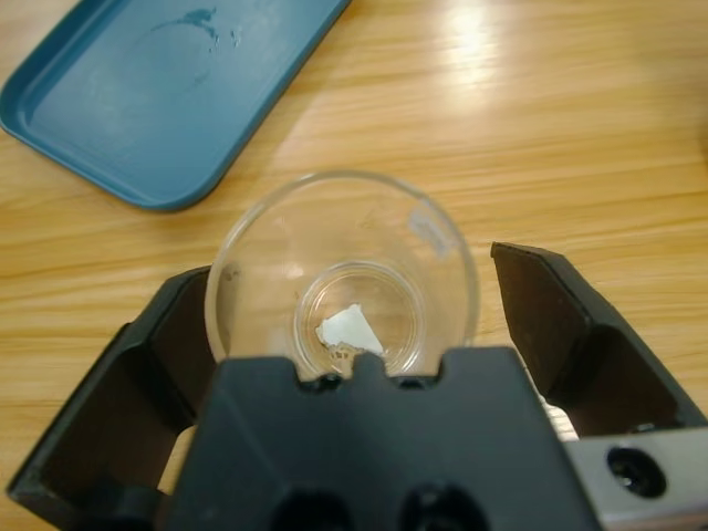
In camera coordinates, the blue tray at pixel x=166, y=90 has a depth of 203 mm.
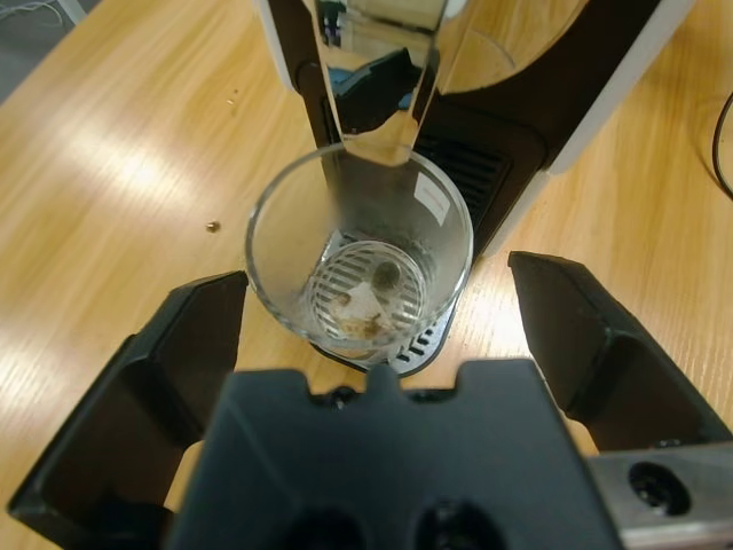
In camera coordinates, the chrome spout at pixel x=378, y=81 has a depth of 66 mm.
